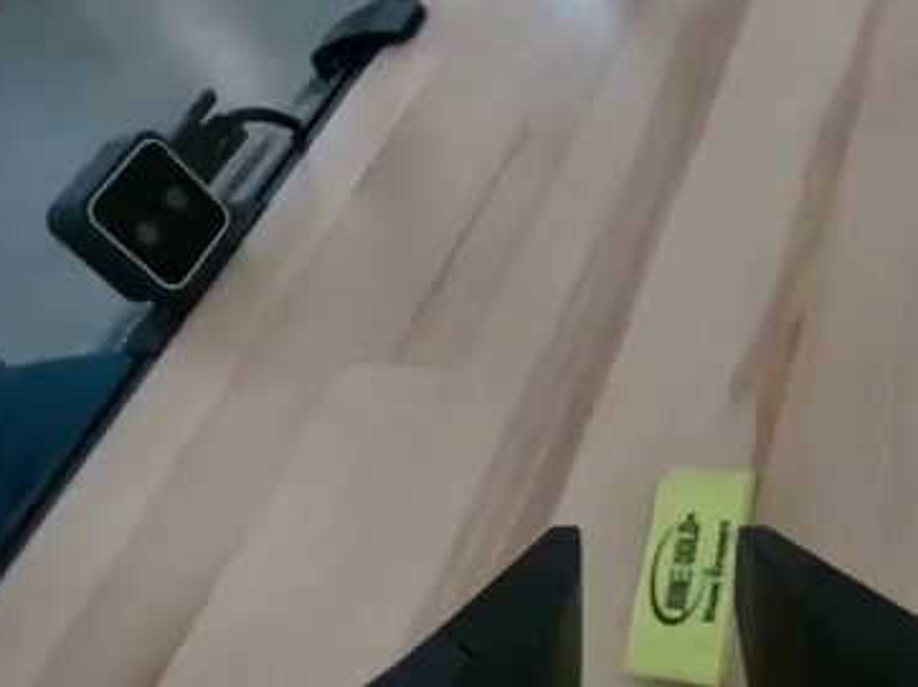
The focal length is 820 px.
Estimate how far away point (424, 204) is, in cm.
29.6
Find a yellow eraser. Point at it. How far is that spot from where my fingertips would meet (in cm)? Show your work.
Where the fingertips would meet: at (656, 558), depth ≈ 10.9 cm
Yellow eraser: at (683, 617), depth ≈ 16.8 cm
Forward = object depth - fingertip depth = 16.8 - 10.9 = 5.9 cm
Right of the fingertips ≈ 1.1 cm
Down from the fingertips ≈ 2.2 cm
Distance = √(forward² + right² + down²) = √(5.9² + 1.1² + 2.2²) = 6.4 cm
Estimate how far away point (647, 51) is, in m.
0.301
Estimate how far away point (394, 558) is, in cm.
20.8
